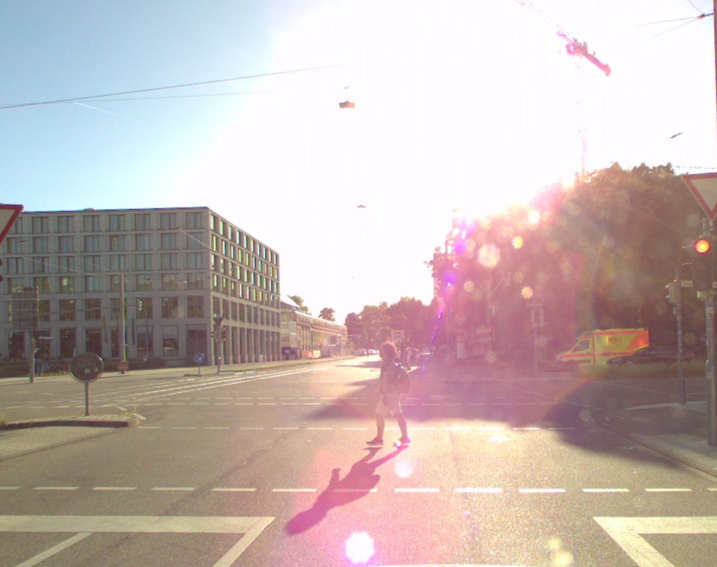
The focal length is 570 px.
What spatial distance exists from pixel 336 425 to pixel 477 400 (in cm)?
654

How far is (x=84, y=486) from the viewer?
22.5ft

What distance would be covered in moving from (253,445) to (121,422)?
4147mm

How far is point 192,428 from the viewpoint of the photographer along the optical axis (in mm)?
11832

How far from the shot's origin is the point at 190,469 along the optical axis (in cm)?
769

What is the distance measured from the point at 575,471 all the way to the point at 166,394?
18.9 meters

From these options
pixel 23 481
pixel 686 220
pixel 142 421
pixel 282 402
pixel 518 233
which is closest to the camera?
pixel 23 481

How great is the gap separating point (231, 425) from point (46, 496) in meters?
5.72

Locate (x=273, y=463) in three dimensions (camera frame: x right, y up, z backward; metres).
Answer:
(-1.16, -2.49, -7.92)

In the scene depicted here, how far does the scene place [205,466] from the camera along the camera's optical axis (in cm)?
784

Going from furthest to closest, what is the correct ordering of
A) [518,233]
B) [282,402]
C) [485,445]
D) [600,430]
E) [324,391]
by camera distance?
1. [518,233]
2. [324,391]
3. [282,402]
4. [600,430]
5. [485,445]

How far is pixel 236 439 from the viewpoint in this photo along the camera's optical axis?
10.3 m

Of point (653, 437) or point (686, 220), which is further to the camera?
point (686, 220)

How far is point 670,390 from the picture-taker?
17645 millimetres

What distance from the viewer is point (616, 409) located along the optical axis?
13.4 meters

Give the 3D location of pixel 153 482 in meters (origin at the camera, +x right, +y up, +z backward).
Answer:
(-2.42, -2.37, -6.94)

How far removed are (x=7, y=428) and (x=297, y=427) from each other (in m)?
6.00

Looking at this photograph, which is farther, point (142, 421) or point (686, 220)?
point (686, 220)

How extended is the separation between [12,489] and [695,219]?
44738 mm

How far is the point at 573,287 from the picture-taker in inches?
1579

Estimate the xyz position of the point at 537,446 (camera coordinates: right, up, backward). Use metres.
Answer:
(2.97, -2.65, -8.88)

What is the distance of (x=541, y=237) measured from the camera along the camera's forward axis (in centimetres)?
4333

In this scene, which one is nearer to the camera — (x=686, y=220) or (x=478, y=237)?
(x=686, y=220)
